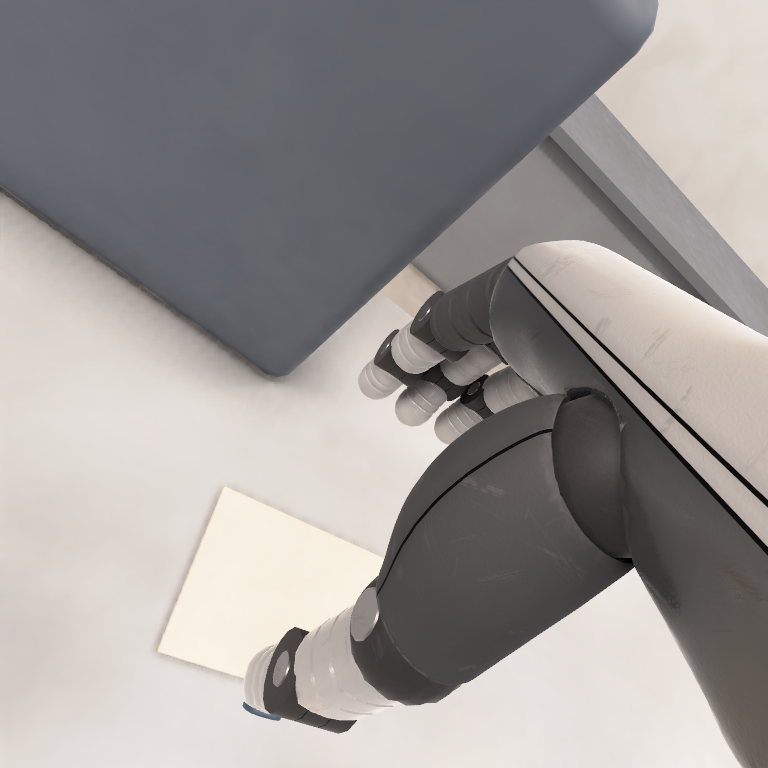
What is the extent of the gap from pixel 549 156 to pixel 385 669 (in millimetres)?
1817

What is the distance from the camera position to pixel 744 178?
8.434 feet

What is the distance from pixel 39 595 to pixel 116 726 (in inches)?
2.84

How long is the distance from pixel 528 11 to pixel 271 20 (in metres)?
0.098

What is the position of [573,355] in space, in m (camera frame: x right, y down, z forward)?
(0.040, -0.006, 0.114)

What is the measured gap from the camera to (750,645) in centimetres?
7.0

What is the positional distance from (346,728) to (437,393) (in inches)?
6.03

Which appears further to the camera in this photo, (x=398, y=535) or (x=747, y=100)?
(x=747, y=100)

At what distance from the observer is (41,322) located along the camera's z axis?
1.034 feet

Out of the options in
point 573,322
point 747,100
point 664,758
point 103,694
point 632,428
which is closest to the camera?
point 632,428

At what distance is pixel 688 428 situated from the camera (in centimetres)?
8.4

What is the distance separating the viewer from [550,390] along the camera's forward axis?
5.00 inches

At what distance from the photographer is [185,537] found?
0.313 metres

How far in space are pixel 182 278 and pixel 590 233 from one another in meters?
1.757

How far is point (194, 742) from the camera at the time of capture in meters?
0.274

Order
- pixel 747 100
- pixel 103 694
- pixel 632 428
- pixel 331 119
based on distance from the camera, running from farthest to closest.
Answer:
pixel 747 100
pixel 103 694
pixel 331 119
pixel 632 428

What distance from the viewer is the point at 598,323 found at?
0.368 ft

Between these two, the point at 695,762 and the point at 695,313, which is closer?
the point at 695,313

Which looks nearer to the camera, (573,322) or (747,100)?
(573,322)

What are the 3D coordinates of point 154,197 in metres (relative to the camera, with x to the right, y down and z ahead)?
(-0.124, -0.101, 0.295)

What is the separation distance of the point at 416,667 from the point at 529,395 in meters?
0.154

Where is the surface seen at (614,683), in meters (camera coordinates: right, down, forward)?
(0.199, 0.258, 0.470)

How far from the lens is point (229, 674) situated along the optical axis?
29.5 centimetres
